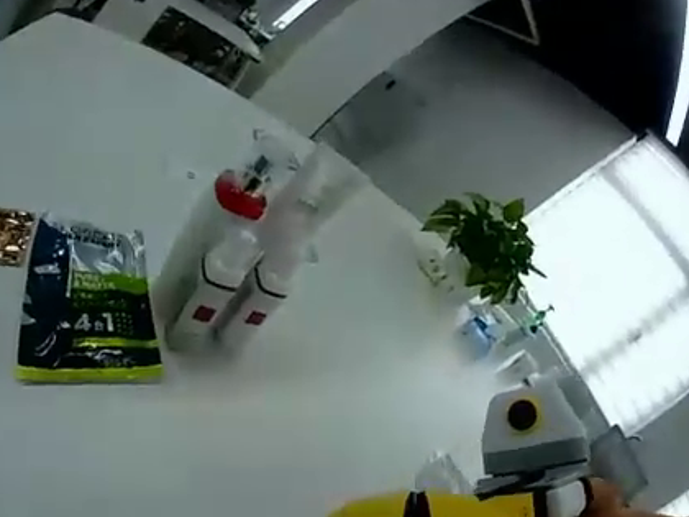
Input: Can you tell me whether the spot at x=519, y=498 or the spot at x=647, y=228 is closer to the camera? Answer in a sentence.
Output: It's the spot at x=519, y=498.
Input: Please tell me the depth of the spot at x=379, y=64 as seen from the camera. Answer in a sentence.
Output: Its depth is about 2.48 m.
Input: How far from the camera would you say the spot at x=443, y=130 is? Tell me briefly.
Output: 2.78 m.
